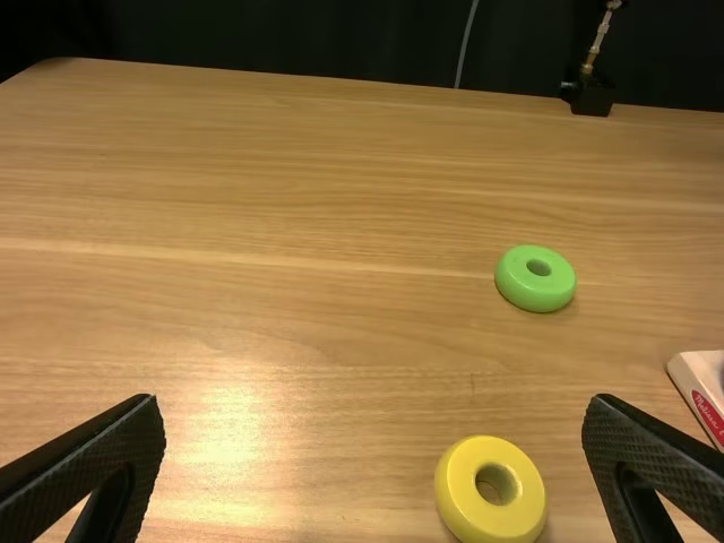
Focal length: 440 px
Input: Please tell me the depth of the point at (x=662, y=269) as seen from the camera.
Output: approximately 13.2 inches
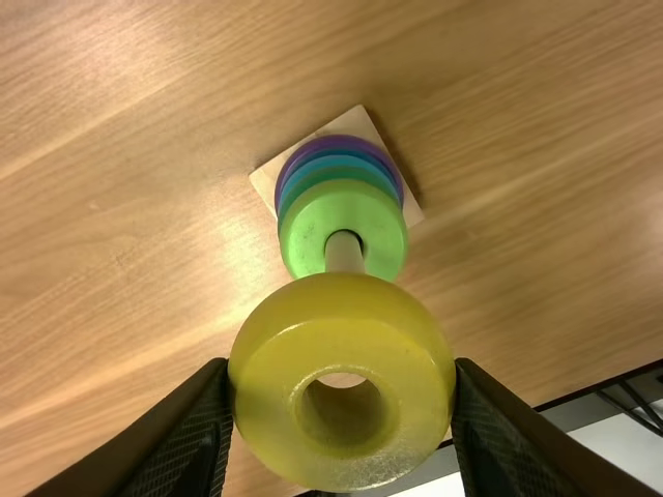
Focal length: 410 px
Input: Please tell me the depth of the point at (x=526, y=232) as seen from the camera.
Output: approximately 11.4 inches
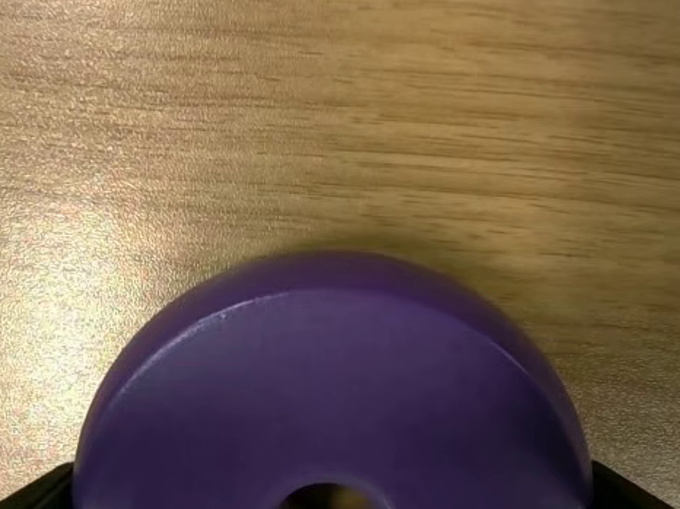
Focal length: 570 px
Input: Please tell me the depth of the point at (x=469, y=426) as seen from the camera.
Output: approximately 2.9 inches
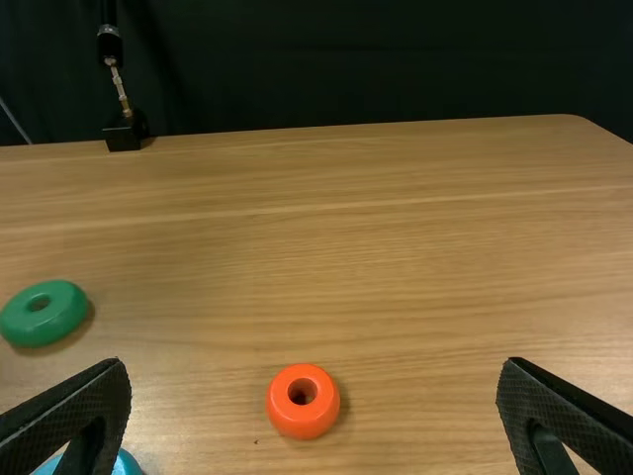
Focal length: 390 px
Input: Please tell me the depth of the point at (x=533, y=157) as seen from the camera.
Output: approximately 19.3 inches
